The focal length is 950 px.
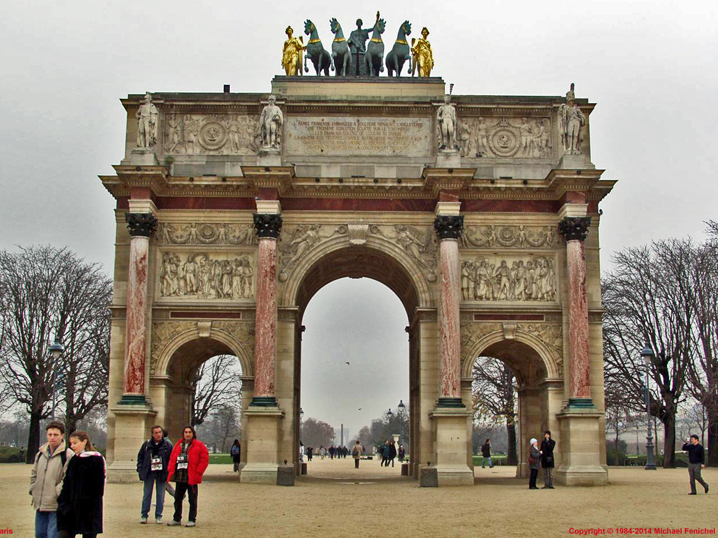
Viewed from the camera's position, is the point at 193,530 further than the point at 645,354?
No

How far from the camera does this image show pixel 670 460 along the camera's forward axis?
44.6 metres

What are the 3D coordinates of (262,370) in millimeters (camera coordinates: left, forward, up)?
(2922, 28538, -3051)

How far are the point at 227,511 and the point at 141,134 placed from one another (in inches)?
612

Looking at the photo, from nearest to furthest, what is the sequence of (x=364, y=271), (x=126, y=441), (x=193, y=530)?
(x=193, y=530) → (x=126, y=441) → (x=364, y=271)

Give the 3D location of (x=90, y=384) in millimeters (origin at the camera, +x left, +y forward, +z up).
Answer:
(14458, 50927, -6210)

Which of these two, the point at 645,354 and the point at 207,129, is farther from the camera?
the point at 645,354

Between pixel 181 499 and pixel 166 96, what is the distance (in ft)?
61.0

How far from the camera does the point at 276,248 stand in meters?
29.8

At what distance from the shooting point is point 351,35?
33.3m

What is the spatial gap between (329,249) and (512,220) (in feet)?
19.7

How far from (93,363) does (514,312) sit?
28.6 m

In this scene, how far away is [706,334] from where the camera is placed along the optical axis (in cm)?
4414

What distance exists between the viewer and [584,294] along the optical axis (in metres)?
29.4

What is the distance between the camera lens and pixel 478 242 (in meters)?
30.5

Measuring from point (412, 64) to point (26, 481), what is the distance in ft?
60.3

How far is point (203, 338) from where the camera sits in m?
30.0

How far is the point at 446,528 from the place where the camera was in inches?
606

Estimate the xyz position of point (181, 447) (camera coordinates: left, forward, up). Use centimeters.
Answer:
(292, 1552, -293)

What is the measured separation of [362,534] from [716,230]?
30.7 m

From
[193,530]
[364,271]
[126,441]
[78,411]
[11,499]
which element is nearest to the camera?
[193,530]

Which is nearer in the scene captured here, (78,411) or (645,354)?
(645,354)

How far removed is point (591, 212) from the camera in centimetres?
3091
